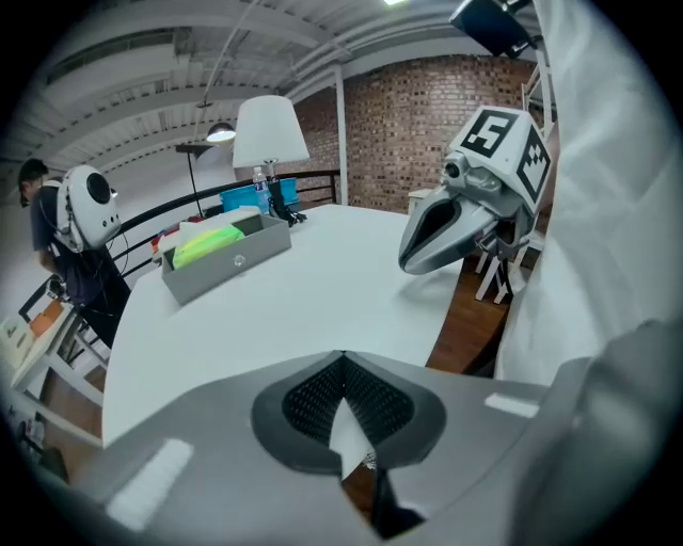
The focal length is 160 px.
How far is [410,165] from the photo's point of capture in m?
1.618

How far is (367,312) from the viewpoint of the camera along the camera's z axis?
182mm

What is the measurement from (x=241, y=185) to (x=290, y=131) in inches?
52.50

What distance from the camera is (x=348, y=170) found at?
7.159 feet

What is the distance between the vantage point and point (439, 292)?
19.9 cm

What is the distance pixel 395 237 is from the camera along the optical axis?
36.1 cm

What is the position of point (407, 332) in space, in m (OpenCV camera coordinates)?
(0.069, 0.063, 0.155)

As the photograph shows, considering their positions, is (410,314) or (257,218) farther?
(257,218)

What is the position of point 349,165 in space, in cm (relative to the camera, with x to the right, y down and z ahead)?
(13.2, -156.5, 213.3)

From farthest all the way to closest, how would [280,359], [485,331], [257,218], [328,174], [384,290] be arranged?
[328,174] → [485,331] → [257,218] → [384,290] → [280,359]

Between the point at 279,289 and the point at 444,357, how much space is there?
1.064m

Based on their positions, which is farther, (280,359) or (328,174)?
(328,174)

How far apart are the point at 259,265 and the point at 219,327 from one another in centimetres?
14.5

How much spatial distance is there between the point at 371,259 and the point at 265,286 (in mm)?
183

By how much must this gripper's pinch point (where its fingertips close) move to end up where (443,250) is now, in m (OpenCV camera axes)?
(0.085, -0.073, 0.021)

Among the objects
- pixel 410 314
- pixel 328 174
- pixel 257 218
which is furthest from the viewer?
pixel 328 174

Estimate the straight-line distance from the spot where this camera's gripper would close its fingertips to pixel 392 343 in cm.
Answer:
5.8

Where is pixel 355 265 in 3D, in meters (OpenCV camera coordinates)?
(0.026, -0.011, 0.271)

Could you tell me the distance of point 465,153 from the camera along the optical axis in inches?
4.48

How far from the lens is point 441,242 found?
0.134m

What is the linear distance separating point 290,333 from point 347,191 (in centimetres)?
250.6

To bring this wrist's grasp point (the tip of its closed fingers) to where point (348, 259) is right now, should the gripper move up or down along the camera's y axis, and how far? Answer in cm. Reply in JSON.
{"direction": "up", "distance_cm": 7.4}

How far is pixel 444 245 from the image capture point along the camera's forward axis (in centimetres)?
13.0

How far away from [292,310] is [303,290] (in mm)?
39

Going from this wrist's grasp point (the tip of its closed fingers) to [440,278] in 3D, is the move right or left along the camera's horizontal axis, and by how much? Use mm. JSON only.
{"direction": "right", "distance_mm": 144}

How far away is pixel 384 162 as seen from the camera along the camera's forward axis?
1796 mm

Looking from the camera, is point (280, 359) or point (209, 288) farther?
point (209, 288)
